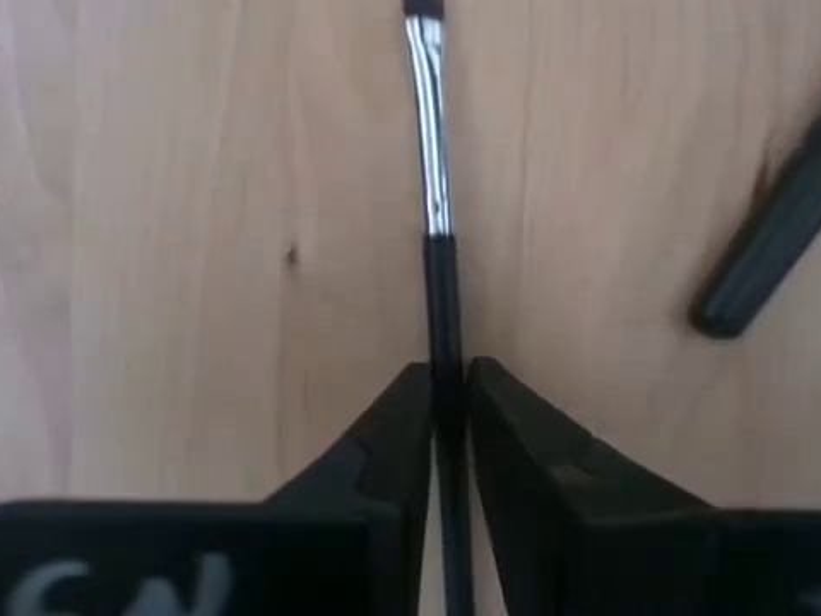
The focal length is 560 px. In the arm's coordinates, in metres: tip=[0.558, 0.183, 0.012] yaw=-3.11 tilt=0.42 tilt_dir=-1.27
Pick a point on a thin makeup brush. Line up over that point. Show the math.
Thin makeup brush: pixel (455, 565)
Going straight down, the gripper lands at: (453, 403)
Gap right in the image ≈ 0.001 m
Gap up in the image ≈ -0.028 m
Image right, in the arm's axes = (cos(yaw), sin(yaw)) = (cos(-3.11), sin(-3.11)) = (-1.000, -0.032)
Image up, in the arm's axes = (-sin(yaw), cos(yaw)) = (0.032, -1.000)
Move = gap right · image right + gap up · image up = 0.001 · (-1.000, -0.032) + (-0.028) · (0.032, -1.000) = (-0.002, 0.028) m
Goal = tip + move = (0.558, 0.183) + (-0.002, 0.028) = (0.556, 0.211) m
Length of the move = √((-0.002)² + 0.028²) = 0.028 m
Lined up already (within 0.02 m)? 0.028 ≥ 0.02, so no
